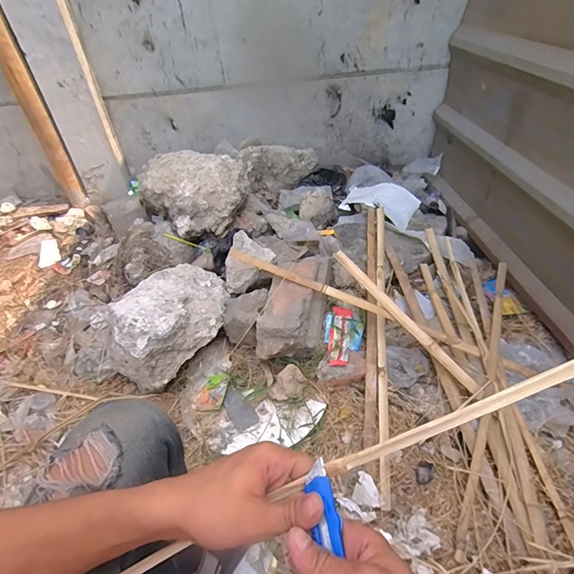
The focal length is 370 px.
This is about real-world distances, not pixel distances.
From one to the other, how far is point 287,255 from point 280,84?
25.98 inches

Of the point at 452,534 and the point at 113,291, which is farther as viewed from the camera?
the point at 113,291

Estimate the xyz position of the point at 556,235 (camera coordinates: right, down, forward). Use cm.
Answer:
(71.5, -13.6, 97.2)

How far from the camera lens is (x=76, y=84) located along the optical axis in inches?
49.22

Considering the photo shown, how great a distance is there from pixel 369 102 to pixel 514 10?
1.712 feet

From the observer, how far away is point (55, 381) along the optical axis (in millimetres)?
974

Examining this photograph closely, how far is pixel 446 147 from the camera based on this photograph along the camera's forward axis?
1432 mm

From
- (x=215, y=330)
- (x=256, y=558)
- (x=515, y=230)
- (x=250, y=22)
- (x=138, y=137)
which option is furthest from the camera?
(x=138, y=137)

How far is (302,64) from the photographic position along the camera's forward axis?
131.9 centimetres

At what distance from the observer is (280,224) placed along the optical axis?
4.258ft

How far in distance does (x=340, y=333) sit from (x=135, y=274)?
2.149ft

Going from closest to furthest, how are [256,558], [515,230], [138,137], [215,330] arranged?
[256,558] < [215,330] < [515,230] < [138,137]

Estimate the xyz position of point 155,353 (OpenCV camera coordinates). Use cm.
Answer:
(-30.3, 15.4, 84.4)

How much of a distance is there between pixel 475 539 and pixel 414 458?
168 mm

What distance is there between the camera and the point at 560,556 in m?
0.625

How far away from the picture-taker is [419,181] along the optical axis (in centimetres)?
151.5

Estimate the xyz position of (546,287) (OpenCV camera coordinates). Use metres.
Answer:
(0.718, 0.003, 1.014)

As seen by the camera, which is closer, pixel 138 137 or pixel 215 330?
pixel 215 330

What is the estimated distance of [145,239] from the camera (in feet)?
3.924

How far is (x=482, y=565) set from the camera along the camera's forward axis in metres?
0.656

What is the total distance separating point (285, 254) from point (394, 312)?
42.8 cm

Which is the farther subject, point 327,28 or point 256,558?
point 327,28

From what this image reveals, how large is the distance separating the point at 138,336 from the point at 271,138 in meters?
0.999
